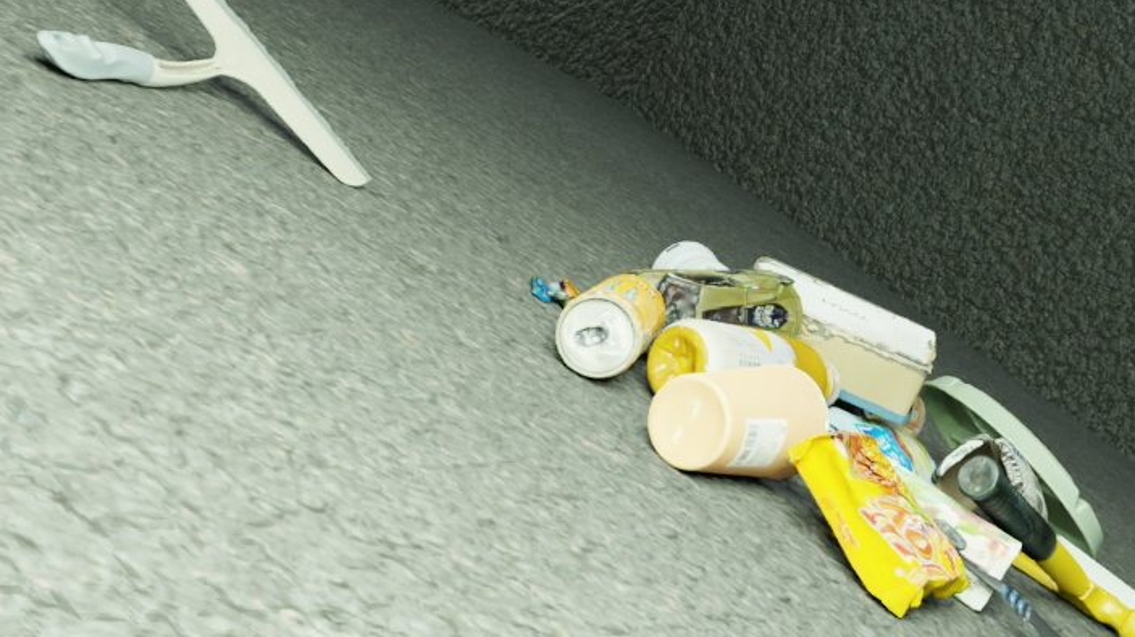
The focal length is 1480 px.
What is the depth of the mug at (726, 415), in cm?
94.9
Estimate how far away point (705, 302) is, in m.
1.118
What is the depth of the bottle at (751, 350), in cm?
109.2
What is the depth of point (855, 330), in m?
1.196
